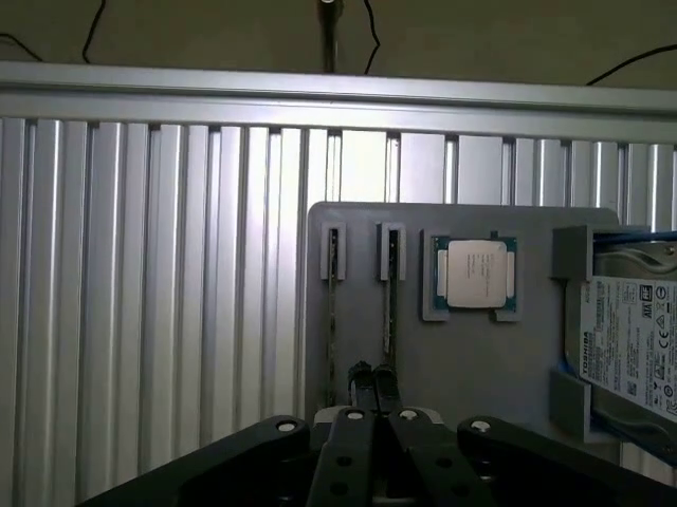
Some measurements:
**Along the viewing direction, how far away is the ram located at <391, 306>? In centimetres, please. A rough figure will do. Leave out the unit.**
26

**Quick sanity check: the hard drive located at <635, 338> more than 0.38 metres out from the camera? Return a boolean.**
false

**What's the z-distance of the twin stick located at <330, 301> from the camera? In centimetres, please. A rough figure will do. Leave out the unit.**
26

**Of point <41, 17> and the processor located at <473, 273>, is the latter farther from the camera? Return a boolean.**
false

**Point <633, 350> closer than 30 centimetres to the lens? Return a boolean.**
true

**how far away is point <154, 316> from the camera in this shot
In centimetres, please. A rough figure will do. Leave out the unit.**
27

